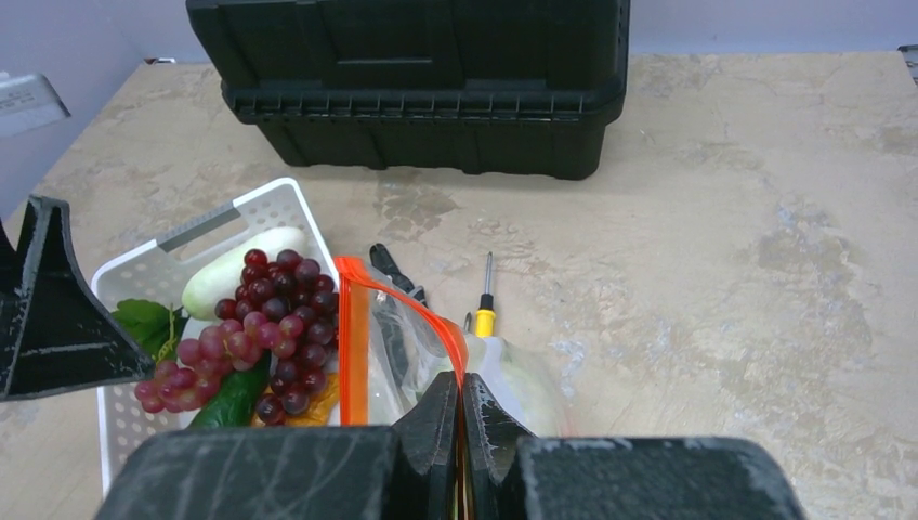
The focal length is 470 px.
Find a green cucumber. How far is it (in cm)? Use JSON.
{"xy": [227, 411], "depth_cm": 36.9}
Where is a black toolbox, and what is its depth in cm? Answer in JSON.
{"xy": [473, 86], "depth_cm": 42.7}
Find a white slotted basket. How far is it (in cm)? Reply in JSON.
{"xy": [147, 275], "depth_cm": 46.0}
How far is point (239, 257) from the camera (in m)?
0.460
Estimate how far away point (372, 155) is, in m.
0.541
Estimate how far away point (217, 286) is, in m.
0.443
